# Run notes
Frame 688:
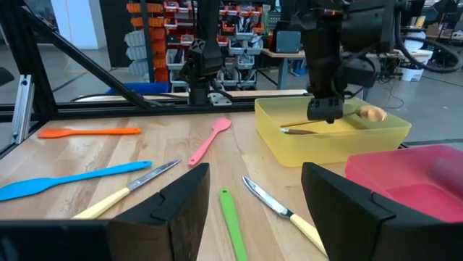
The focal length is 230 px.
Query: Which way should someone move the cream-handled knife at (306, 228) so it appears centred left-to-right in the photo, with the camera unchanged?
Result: left
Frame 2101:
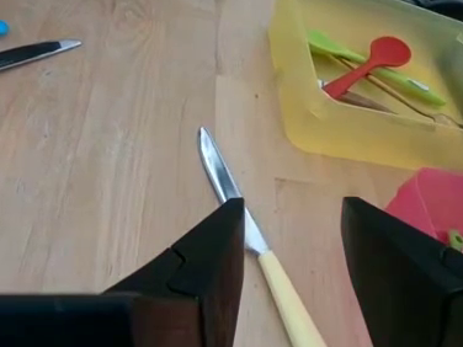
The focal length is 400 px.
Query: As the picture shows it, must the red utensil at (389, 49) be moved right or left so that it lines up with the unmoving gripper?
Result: left
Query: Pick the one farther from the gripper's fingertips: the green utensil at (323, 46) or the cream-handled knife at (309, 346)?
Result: green utensil
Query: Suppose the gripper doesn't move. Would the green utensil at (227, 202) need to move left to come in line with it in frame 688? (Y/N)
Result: N
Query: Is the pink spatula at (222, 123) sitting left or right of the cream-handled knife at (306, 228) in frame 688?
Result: left
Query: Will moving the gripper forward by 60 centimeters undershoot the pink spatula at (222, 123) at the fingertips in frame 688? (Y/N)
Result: N
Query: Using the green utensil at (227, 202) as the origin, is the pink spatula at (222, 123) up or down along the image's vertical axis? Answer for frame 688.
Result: up
